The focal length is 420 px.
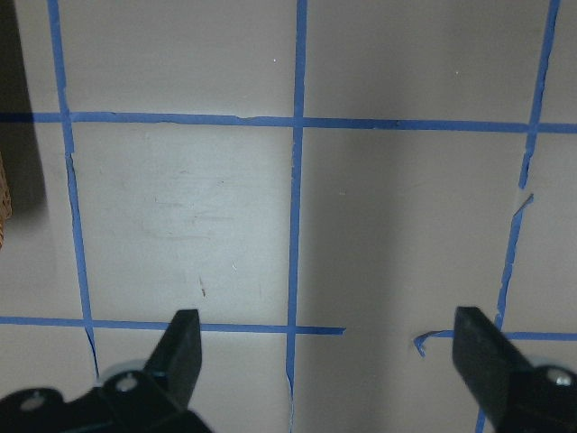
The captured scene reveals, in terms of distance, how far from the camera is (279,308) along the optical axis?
0.491m

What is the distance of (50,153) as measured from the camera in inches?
17.59

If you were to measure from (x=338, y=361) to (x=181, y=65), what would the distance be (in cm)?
37.5

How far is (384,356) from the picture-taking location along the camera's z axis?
0.505 metres

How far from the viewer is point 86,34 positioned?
1.358ft

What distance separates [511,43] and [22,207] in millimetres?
538

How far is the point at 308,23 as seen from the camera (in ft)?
1.337

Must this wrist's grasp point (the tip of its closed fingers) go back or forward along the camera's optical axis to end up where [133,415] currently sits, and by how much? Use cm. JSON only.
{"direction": "back", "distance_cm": 7.3}

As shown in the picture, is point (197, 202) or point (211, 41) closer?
point (211, 41)

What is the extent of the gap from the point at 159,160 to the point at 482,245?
0.363 metres

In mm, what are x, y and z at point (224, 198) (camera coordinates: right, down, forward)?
(-78, -18, 456)

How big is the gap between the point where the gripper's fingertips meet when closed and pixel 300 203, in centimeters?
30.2

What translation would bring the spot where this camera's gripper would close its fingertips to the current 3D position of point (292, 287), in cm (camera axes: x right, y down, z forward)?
(-1.5, 4.4, 32.4)

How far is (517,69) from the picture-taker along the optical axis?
1.359 ft

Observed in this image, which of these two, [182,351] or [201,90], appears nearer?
[182,351]

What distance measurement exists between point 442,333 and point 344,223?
0.586 feet

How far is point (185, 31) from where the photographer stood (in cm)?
41.1

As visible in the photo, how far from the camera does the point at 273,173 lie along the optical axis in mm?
448

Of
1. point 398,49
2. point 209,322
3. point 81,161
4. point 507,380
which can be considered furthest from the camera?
point 209,322

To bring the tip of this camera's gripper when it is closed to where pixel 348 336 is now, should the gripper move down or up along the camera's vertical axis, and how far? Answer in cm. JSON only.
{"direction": "down", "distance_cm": 10.5}

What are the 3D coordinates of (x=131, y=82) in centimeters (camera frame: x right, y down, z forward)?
(-16.6, -13.4, 42.5)

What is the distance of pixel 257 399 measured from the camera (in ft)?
1.723

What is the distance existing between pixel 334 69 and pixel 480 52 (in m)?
0.143

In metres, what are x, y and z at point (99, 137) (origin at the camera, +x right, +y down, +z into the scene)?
(-0.205, -0.081, 0.441)

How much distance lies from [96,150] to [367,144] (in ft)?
0.935

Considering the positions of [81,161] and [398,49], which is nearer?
[398,49]

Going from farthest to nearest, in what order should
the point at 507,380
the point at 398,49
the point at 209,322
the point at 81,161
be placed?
the point at 209,322, the point at 81,161, the point at 398,49, the point at 507,380
